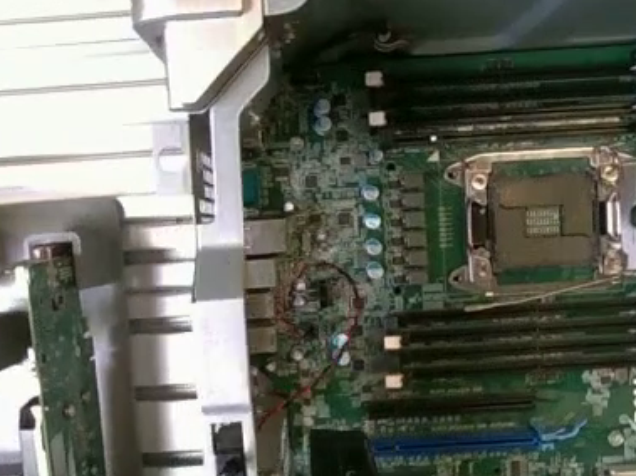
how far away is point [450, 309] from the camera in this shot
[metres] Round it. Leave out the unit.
0.36
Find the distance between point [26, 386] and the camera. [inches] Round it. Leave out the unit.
14
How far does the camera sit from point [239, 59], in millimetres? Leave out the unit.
214
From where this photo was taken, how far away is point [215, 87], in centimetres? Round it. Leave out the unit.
22
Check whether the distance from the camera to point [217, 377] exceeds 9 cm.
yes
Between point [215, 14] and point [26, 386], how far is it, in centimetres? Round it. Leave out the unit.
26
